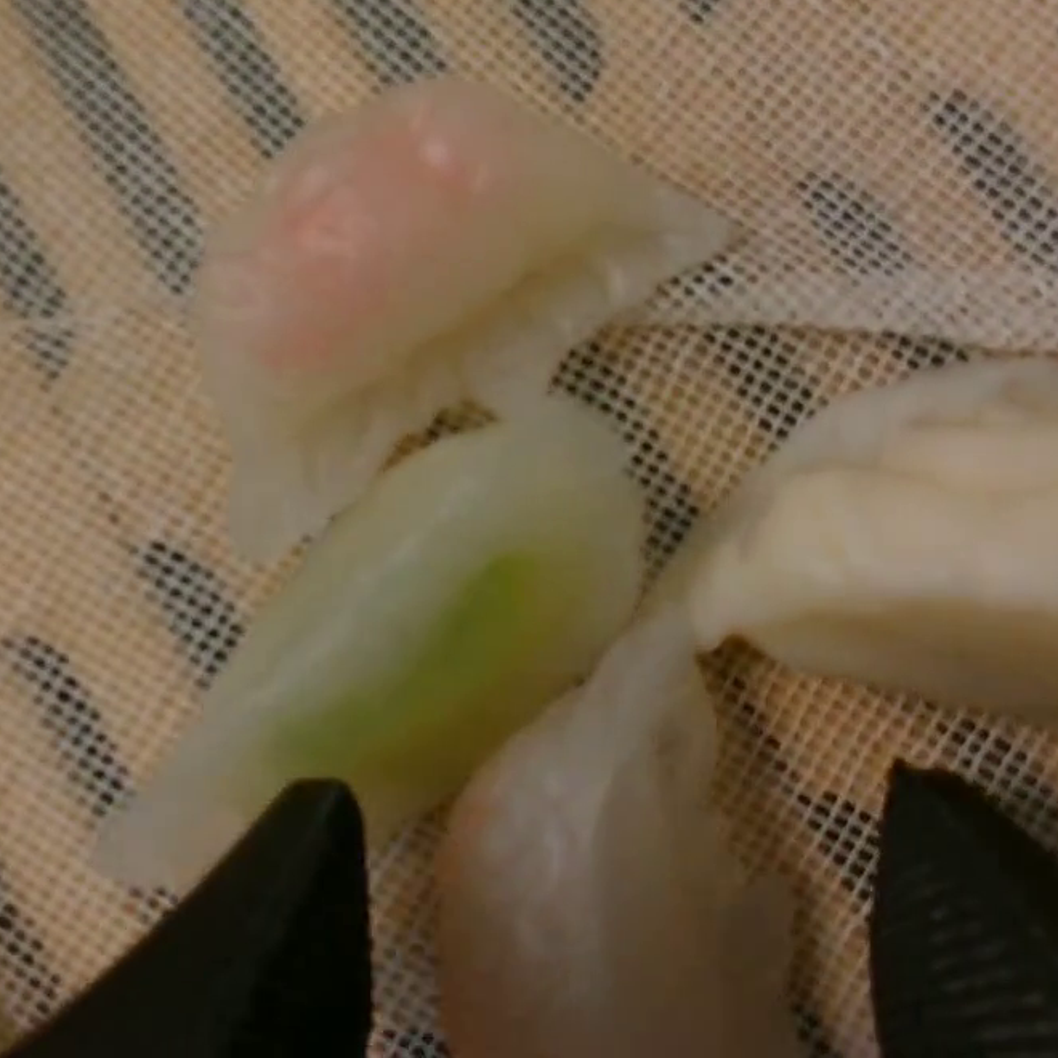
the dumpling at [454, 603] depth estimate:
11.7 cm
the dumpling at [454, 603] span:
5.6 cm
the dumpling at [454, 603] width across:
2.2 cm
